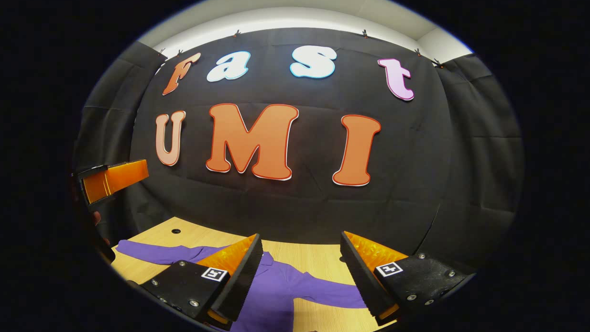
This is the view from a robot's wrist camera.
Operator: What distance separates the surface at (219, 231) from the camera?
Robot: Roughly 0.673 m.
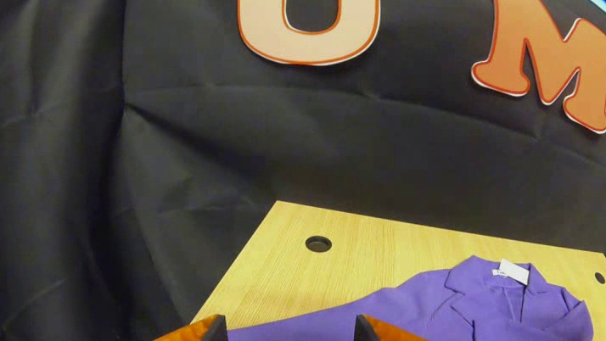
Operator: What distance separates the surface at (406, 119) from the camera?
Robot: Roughly 0.521 m.
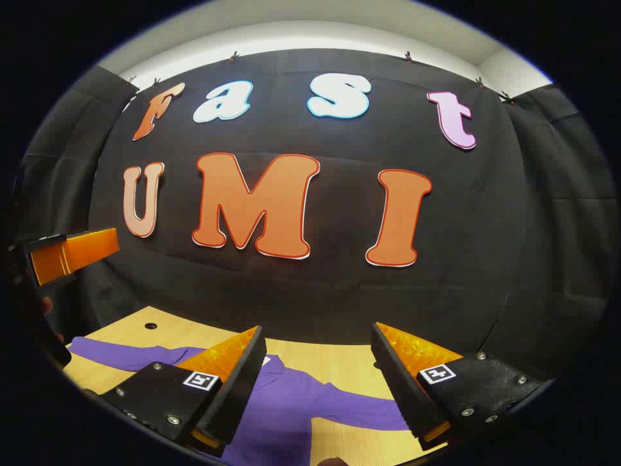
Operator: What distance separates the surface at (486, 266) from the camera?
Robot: Roughly 0.506 m.
